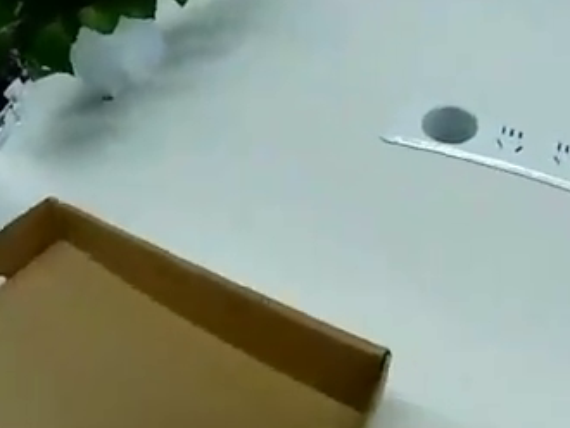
Out of pixel (389, 216) and pixel (406, 325), the one further from the camera is pixel (389, 216).
Out of pixel (538, 26) and pixel (154, 370), the one further from the camera is pixel (538, 26).
Out of pixel (458, 382) and pixel (76, 225), the one further from the camera is pixel (76, 225).
The distance from pixel (538, 26) to pixel (406, 325) is 36.7cm.
